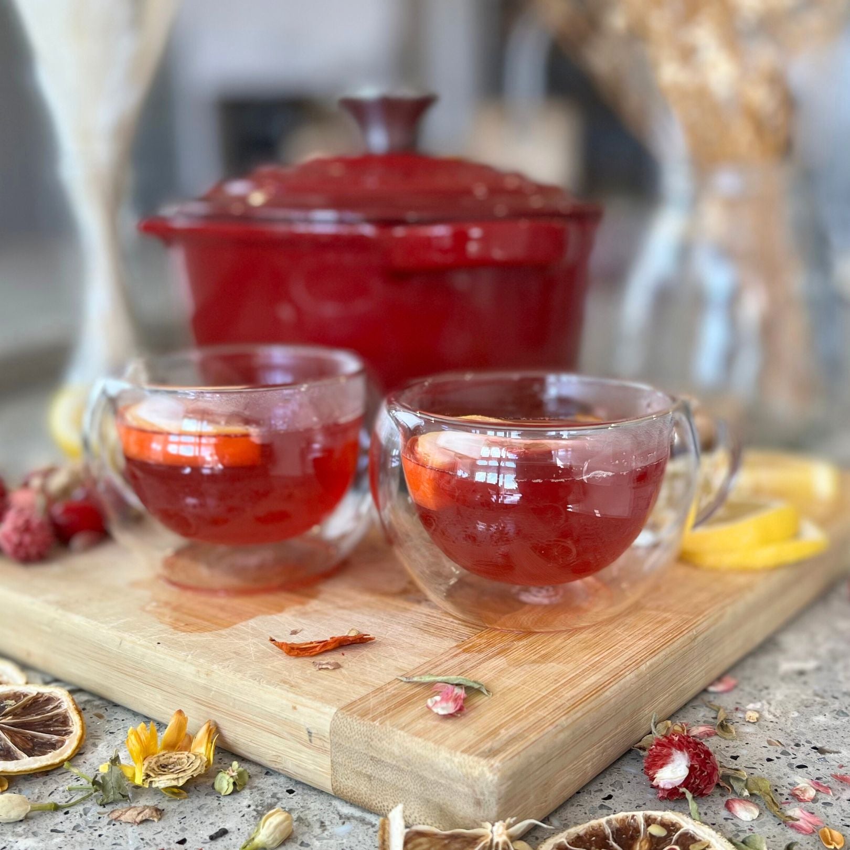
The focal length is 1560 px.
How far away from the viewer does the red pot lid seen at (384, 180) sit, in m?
That's 0.716 meters.

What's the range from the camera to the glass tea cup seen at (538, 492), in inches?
Maybe 22.2 inches.

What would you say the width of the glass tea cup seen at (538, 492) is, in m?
I'd estimate 0.134 meters.

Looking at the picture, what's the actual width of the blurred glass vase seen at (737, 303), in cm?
Maybe 12.2 centimeters.

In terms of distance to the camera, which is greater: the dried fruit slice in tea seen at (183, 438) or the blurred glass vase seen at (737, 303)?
The blurred glass vase lies farther out.

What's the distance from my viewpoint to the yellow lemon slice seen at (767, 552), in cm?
Its depth is about 65.4 centimeters.

